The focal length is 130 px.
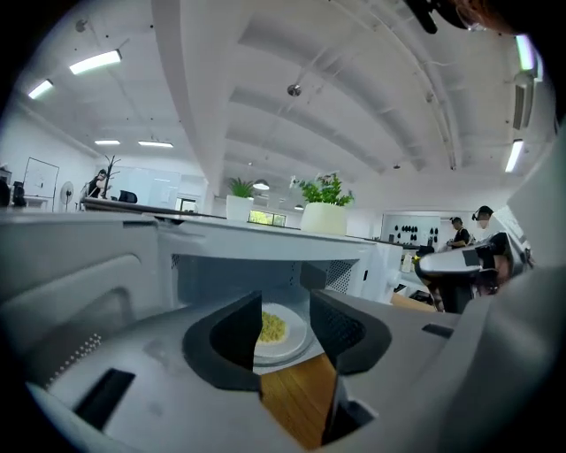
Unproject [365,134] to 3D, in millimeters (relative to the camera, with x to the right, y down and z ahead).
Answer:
(2044, -2332, 2698)

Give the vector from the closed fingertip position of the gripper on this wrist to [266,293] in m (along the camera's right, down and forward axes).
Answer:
(-0.064, 0.154, 0.273)

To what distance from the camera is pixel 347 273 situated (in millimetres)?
246

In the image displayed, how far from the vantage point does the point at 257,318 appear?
8.1cm

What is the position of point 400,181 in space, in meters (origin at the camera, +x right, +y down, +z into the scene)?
(4.058, -1.555, 3.737)

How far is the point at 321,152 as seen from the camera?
12.432 ft

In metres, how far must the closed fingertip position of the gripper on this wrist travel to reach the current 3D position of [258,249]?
0.052

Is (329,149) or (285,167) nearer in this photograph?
(329,149)

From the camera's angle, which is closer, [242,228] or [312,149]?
[242,228]

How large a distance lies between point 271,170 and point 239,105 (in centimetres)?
279.2

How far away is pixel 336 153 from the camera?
146.57 inches

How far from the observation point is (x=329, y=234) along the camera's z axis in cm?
31.2

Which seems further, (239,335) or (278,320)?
(278,320)

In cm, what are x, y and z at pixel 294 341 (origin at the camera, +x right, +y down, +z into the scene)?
(1.7, 21.3, 20.2)

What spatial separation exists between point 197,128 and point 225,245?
2.469 m

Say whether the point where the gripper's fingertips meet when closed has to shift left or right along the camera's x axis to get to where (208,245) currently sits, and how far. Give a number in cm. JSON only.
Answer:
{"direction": "left", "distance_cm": 7.9}

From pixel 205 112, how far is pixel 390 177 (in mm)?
5690

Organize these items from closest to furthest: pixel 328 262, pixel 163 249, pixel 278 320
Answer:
pixel 163 249, pixel 278 320, pixel 328 262

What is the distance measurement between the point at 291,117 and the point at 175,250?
362.3 cm

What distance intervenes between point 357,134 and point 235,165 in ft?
14.025

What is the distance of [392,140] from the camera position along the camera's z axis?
8.363 ft

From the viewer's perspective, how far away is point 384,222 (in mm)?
5095

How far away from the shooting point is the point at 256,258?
0.444ft

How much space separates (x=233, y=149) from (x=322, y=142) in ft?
8.995

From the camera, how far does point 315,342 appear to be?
8.32 inches

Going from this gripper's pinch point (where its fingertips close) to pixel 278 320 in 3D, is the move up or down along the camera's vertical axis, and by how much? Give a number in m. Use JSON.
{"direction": "down", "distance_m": 0.148}

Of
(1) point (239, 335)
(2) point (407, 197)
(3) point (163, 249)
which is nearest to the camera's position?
(1) point (239, 335)
